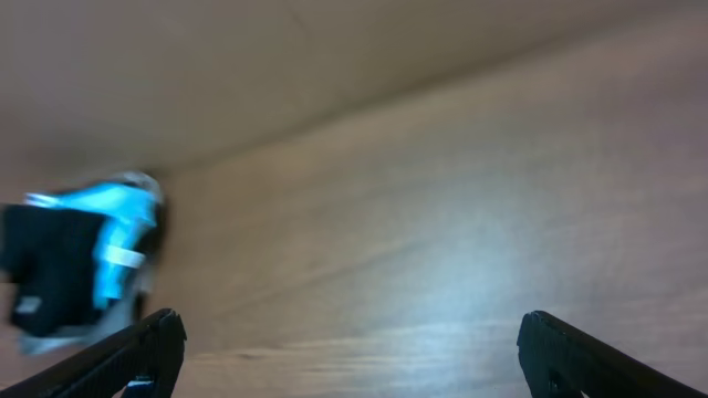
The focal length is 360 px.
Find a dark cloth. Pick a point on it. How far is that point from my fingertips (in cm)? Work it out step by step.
Where the fingertips would meet: at (350, 329), depth: about 9.5 cm
Dark cloth: at (48, 263), depth: about 57.6 cm
Ahead = object depth - fingertip depth = 57.6 - 9.5 = 48.1 cm
Right of the fingertips: about -49.1 cm
Down from the fingertips: about 7.3 cm
Straight-line distance = sqrt(ahead^2 + right^2 + down^2) = sqrt(48.1^2 + (-49.1)^2 + 7.3^2) = 69.1 cm
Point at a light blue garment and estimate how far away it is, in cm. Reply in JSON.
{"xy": [124, 202], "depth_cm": 64.2}
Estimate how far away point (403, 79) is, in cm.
60.8
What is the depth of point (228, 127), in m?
0.659
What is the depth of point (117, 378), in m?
0.069
